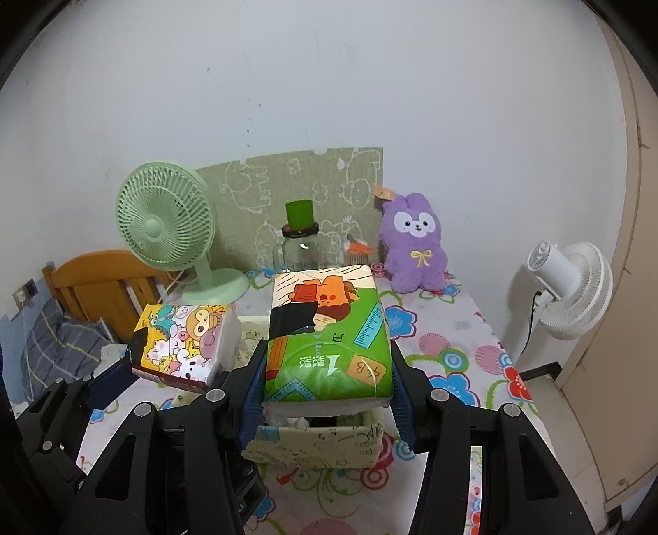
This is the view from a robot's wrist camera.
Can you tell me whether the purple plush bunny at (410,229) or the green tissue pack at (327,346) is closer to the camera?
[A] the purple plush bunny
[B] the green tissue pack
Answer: B
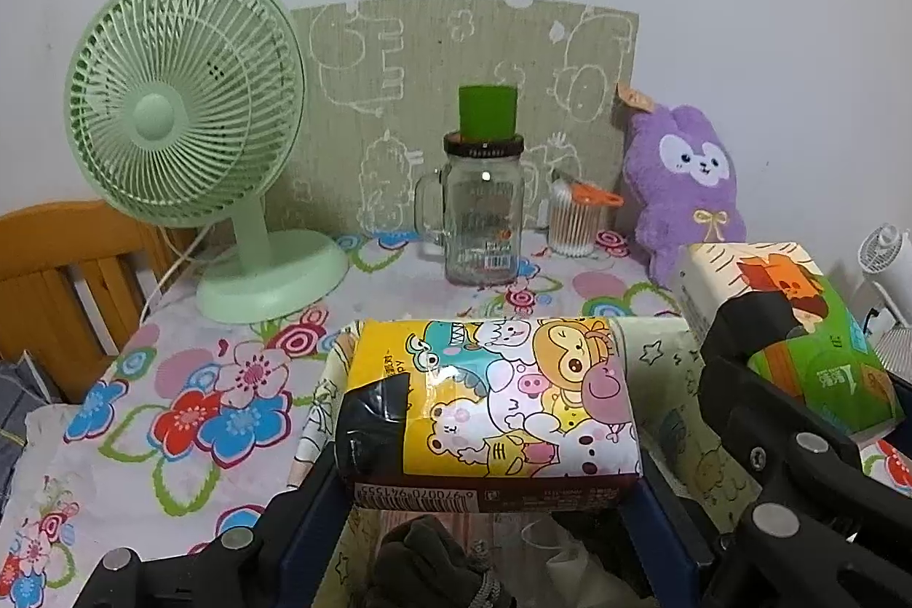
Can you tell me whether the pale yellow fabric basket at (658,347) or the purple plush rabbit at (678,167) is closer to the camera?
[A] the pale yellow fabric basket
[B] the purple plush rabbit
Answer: A
